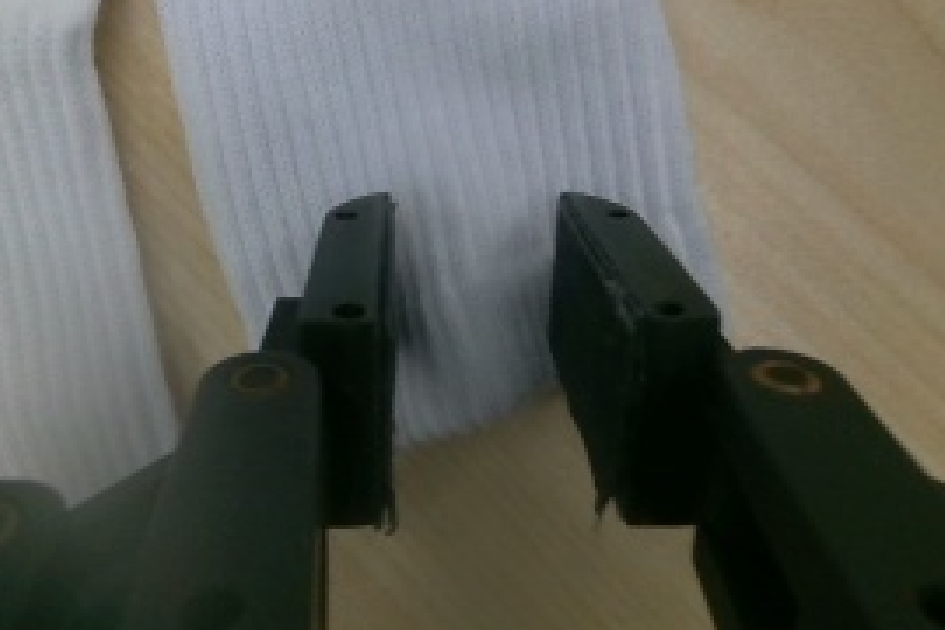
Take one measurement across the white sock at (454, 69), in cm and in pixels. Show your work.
Actual span ≈ 7.3 cm
Opposite edges: (191, 136), (660, 18)
Span in the image = √((660 - 191)² + (136 - 18)²) = 484 px
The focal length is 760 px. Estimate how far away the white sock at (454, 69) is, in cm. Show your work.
Depth = focal length · actual span / span in the image = 760 · 7.3 / 484 = 11.5 cm
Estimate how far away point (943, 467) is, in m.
0.115
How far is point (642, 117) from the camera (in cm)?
11.4
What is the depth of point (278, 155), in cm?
11.6
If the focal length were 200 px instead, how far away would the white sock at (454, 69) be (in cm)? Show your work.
Depth = focal length · actual span / span in the image = 200 · 7.3 / 484 = 3.0 cm
